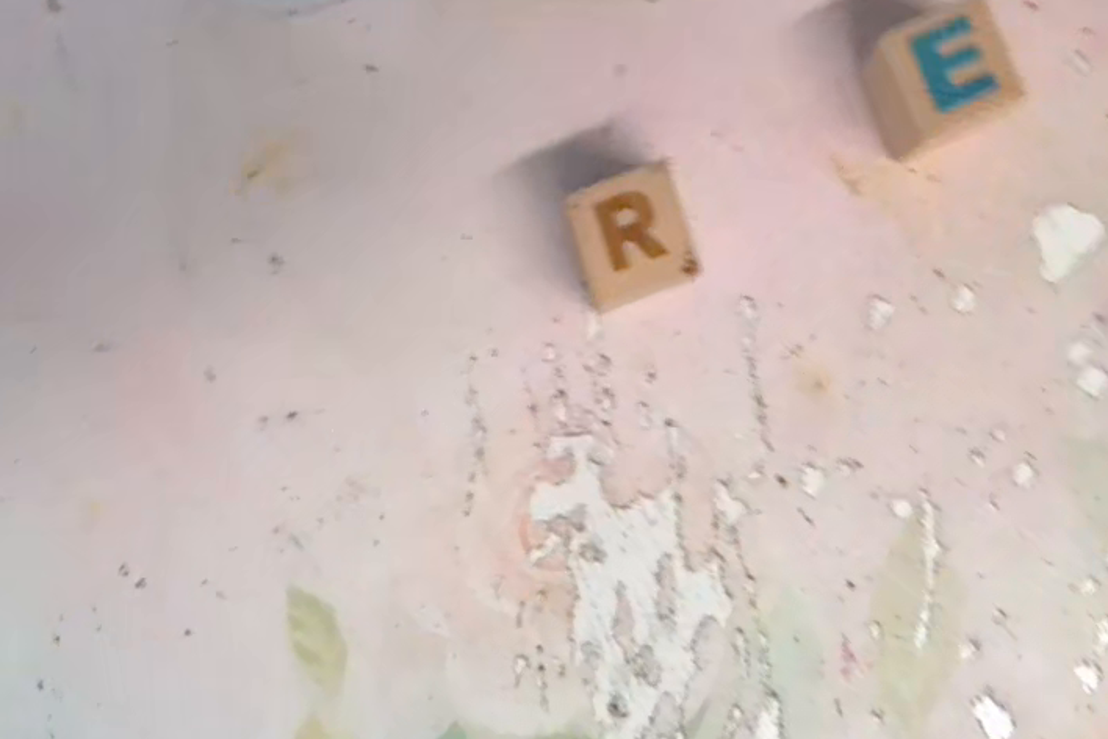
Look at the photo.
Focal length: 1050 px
**For my lab report, what is the width of the wooden block located at (628, 218)?**
1.2 inches.

**In this picture, how far from the camera is the wooden block located at (628, 218)?**
10.9 inches.

